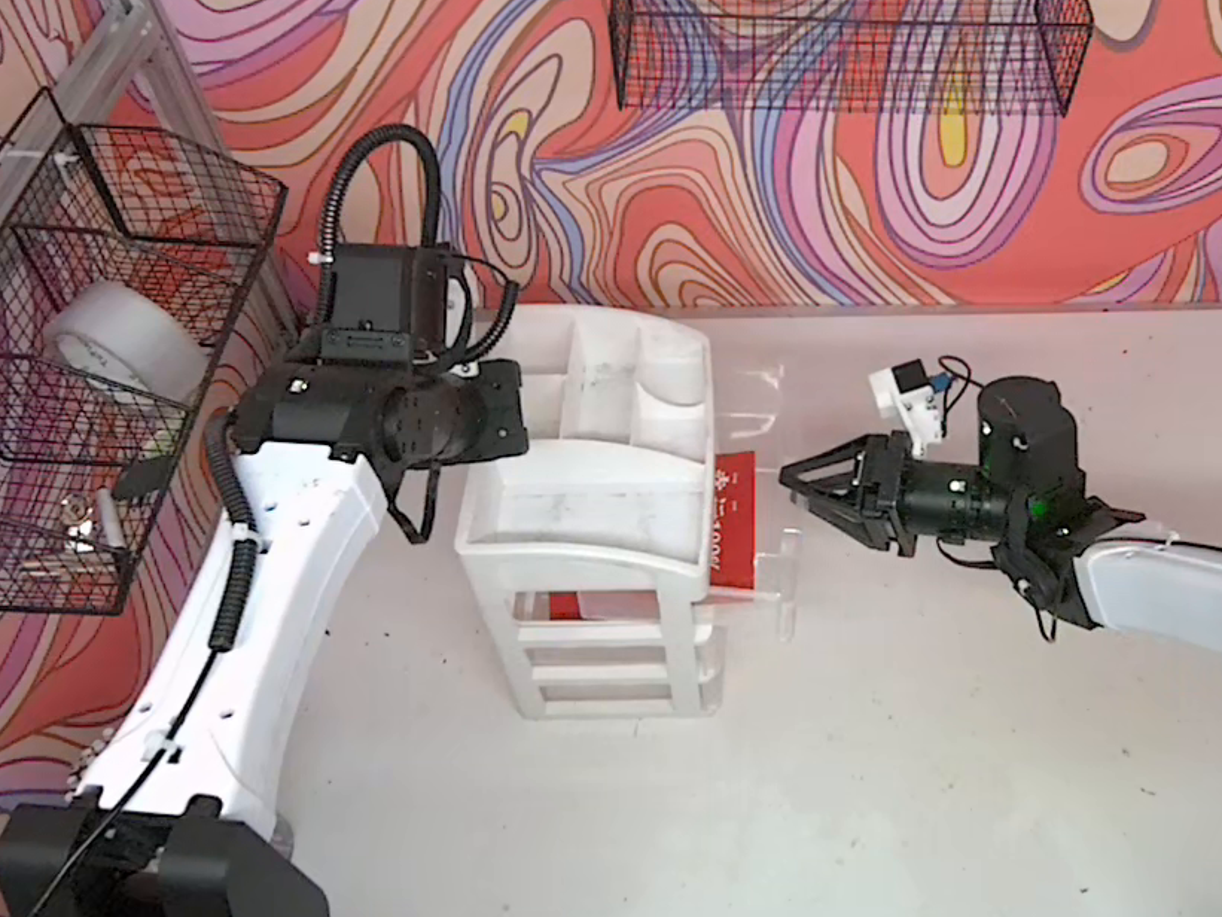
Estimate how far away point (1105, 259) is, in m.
1.22
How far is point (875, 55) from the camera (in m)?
1.03
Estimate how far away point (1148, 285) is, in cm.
125.5
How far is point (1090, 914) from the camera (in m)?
0.83
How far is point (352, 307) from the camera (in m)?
0.60
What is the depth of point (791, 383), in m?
0.94
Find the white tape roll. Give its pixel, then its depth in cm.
(121, 338), 74.9 cm
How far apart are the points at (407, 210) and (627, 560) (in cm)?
60.4
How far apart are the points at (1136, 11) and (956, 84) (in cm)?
17.2
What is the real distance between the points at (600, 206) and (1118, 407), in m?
0.59
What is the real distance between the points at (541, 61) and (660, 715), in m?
0.61
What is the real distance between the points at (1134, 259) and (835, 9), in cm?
46.1
